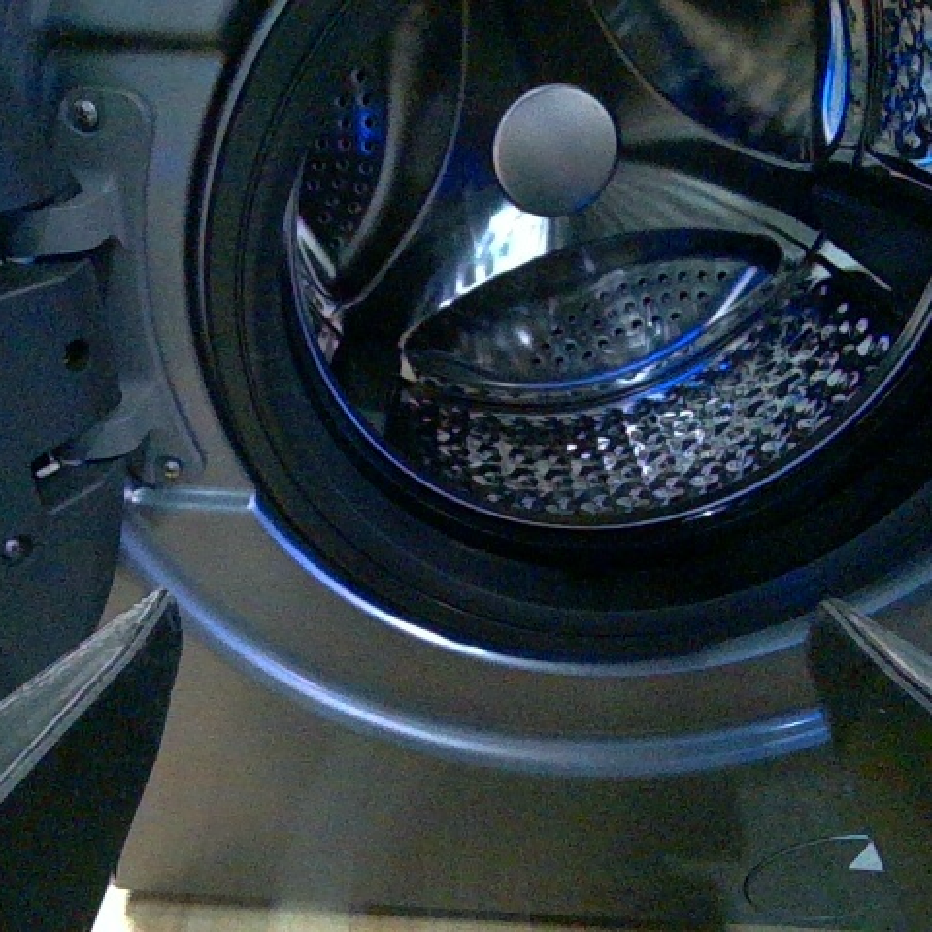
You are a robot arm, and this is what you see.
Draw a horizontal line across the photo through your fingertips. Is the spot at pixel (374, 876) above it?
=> no
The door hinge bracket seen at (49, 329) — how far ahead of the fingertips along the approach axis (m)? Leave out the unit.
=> 0.163
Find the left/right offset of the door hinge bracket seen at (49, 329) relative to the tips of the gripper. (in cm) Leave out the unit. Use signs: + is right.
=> -12.9
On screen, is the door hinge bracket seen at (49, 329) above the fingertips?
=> yes
